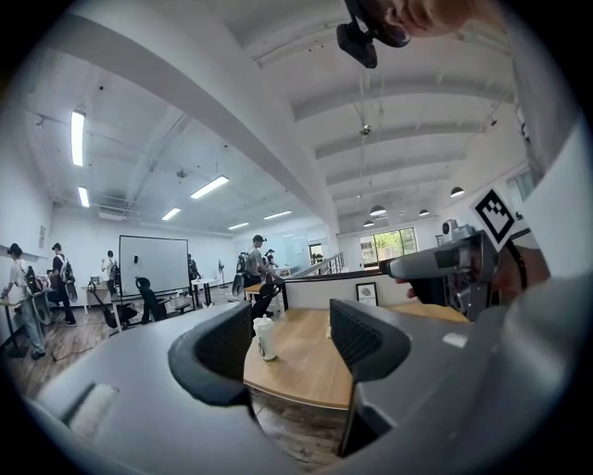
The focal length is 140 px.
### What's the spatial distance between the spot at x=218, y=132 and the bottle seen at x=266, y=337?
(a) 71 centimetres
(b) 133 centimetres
b

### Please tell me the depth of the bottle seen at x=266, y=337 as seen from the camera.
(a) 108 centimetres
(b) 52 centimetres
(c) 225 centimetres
b

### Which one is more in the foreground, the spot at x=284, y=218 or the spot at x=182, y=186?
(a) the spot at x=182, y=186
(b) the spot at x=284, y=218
a

